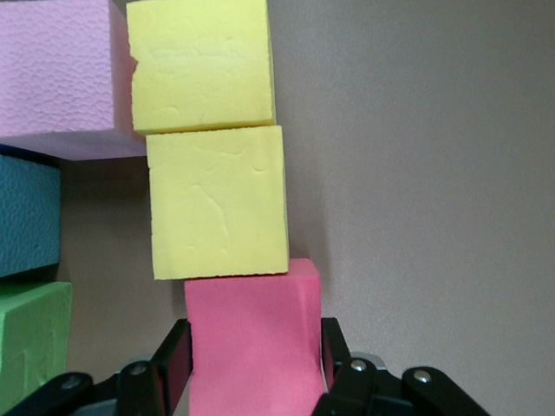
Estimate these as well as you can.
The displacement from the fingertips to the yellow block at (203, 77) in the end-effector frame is 23 millimetres left, 119 millimetres up and 3 millimetres back.
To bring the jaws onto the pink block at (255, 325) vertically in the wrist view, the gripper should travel 11 millimetres up.
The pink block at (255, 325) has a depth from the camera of 147 millimetres.
